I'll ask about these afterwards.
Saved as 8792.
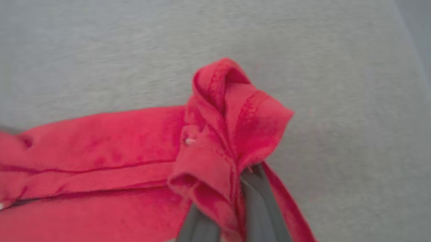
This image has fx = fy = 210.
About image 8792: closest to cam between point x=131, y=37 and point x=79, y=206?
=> point x=79, y=206
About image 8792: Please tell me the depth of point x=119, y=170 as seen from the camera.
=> around 16.1 cm
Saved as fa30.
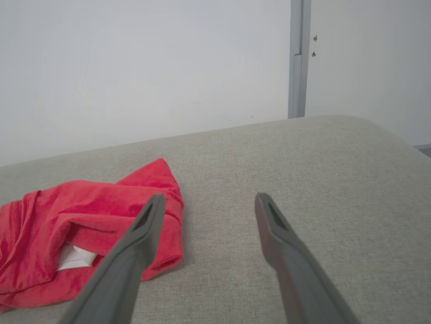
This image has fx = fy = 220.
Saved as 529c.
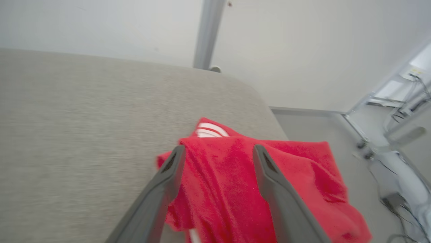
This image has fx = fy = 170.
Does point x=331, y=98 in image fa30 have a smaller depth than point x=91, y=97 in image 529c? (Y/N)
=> N
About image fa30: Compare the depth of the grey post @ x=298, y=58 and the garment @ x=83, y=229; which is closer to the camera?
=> the garment
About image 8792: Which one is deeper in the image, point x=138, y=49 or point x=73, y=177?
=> point x=138, y=49
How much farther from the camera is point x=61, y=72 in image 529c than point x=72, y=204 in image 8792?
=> 9.2 cm
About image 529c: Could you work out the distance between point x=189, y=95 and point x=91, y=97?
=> around 14.2 cm
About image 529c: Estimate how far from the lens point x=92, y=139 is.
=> around 18.8 cm
